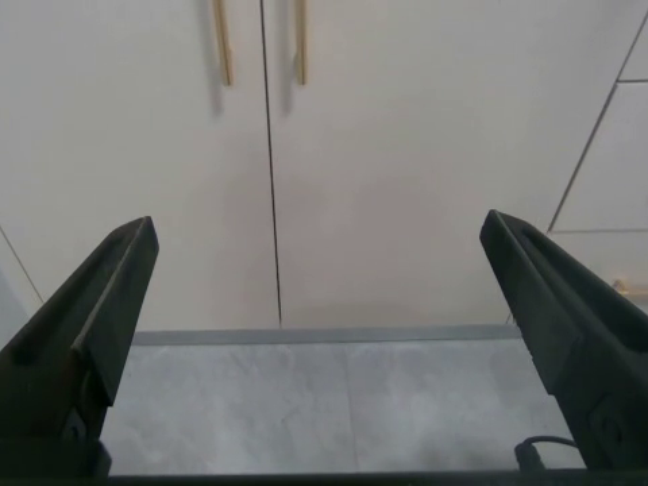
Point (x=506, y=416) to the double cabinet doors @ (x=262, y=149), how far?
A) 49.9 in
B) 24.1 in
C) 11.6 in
B
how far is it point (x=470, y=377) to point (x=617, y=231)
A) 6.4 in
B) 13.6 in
B
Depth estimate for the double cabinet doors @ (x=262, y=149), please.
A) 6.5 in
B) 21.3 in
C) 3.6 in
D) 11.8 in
B
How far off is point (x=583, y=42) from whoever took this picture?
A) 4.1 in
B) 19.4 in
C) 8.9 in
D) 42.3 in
B
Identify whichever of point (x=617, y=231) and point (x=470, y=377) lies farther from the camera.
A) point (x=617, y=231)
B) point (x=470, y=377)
B
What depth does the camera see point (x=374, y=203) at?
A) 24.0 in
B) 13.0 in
A
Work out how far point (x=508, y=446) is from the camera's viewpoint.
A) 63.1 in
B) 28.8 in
B
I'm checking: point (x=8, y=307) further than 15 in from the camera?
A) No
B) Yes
B
